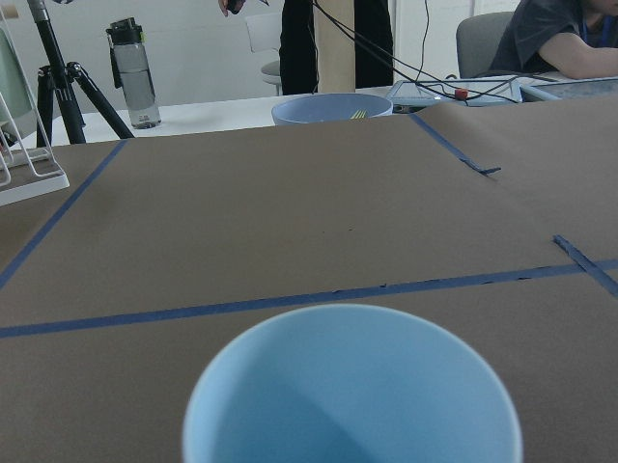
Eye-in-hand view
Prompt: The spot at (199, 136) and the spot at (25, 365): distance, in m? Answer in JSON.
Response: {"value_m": 0.417}

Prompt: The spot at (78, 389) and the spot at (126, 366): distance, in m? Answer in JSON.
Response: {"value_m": 0.025}

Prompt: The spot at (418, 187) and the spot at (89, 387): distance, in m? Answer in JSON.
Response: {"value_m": 0.313}

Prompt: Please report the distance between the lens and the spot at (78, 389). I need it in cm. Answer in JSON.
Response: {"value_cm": 23.2}

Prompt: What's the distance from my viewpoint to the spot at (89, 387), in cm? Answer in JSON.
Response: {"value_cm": 23.3}

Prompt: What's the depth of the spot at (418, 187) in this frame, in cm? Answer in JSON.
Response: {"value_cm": 42.2}

